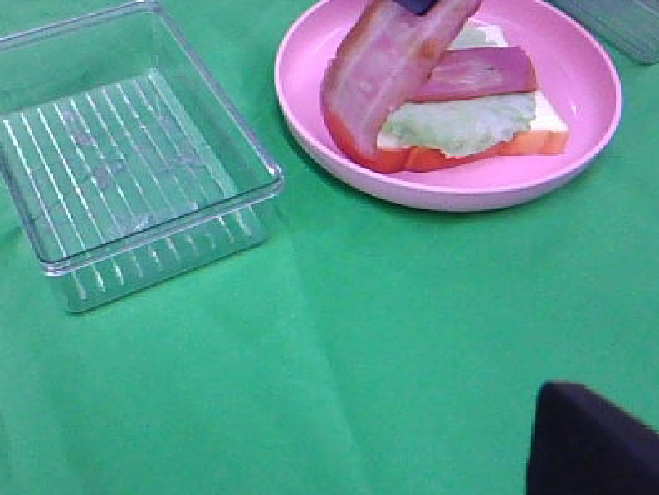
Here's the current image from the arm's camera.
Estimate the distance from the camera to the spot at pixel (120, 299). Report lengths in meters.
0.430

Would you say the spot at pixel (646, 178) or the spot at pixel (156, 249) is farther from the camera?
spot at pixel (646, 178)

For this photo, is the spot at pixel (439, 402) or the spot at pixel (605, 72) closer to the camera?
spot at pixel (439, 402)

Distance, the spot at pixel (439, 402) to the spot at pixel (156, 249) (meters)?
0.160

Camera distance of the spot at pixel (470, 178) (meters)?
0.494

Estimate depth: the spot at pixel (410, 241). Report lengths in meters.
0.468

